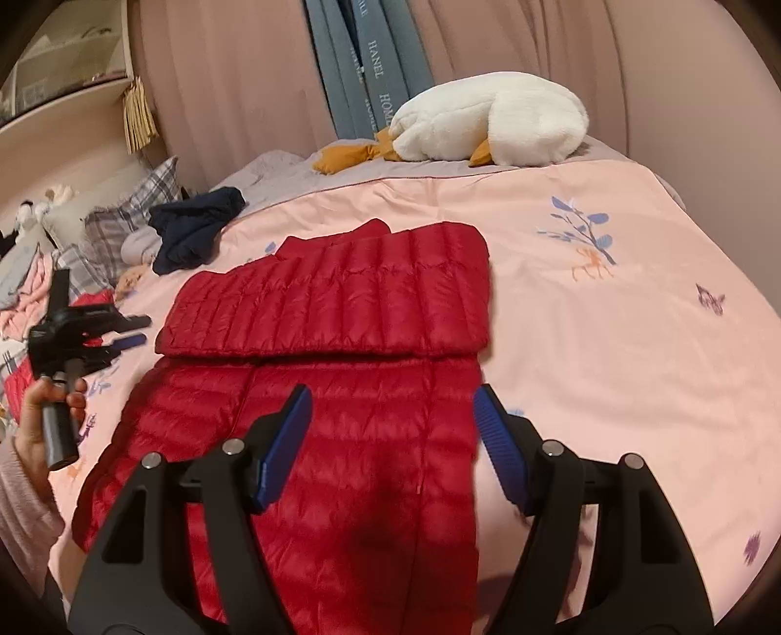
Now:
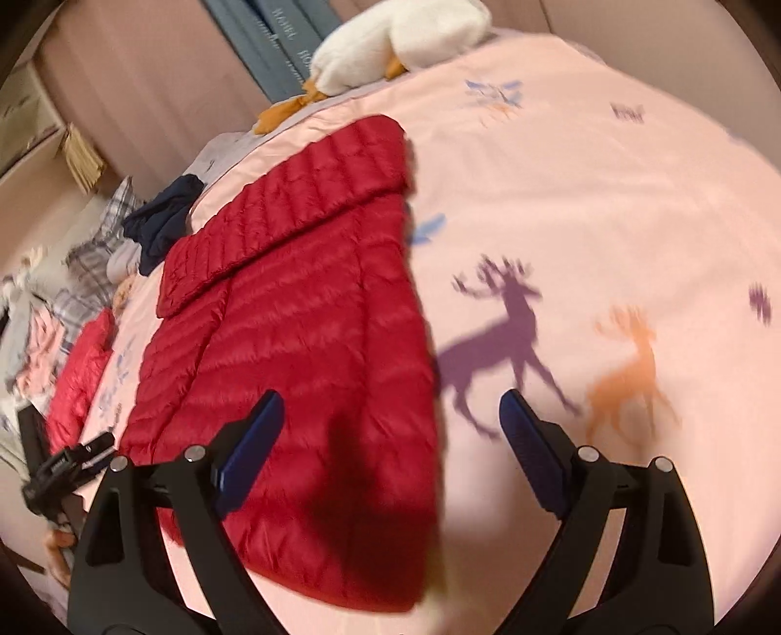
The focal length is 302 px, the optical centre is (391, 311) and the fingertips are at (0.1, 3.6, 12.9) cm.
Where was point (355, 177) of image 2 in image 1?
[431, 311]
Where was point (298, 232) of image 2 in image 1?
[344, 354]
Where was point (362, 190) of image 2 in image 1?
[438, 340]
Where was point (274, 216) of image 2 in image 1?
[319, 314]
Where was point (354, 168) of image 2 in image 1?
[432, 296]
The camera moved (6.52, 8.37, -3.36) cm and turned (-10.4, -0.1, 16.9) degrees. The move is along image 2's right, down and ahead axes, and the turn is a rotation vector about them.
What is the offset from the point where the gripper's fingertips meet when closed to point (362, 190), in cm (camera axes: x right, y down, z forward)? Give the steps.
In image 1: (438, 340)
Lens distortion: too large to triangulate
Depth: about 26.5 cm
Right of the camera: about -2.7 cm
Down from the camera: about -11.3 cm
From the fingertips = (right, down, depth) - fingertips = (-2.7, -11.3, 26.5) - (0.1, 3.6, 12.9) = (-2.8, -14.9, 13.6) cm
Between the fingers? no
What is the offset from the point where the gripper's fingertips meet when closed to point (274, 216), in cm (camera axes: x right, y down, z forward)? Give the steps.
In image 1: (319, 314)
Lens distortion: too large to triangulate
Depth: about 29.8 cm
Right of the camera: about -12.7 cm
Down from the camera: about -10.3 cm
From the fingertips = (right, down, depth) - fingertips = (-12.7, -10.3, 29.8) - (0.1, 3.6, 12.9) = (-12.8, -13.9, 16.9) cm
Between the fingers? no
